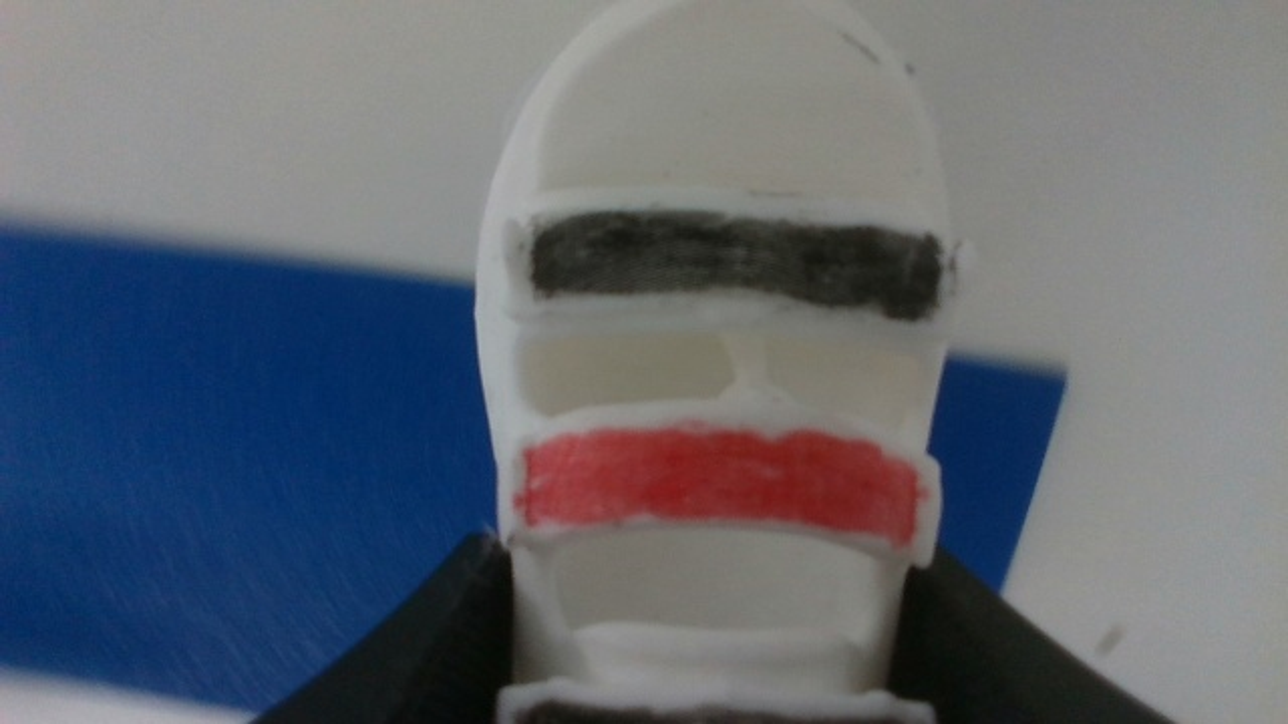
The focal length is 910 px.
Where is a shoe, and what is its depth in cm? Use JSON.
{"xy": [717, 320], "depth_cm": 8.7}
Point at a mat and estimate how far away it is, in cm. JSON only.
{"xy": [222, 463], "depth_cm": 16.7}
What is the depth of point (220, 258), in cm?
15.9
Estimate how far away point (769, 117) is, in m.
0.090
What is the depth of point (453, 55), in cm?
14.9
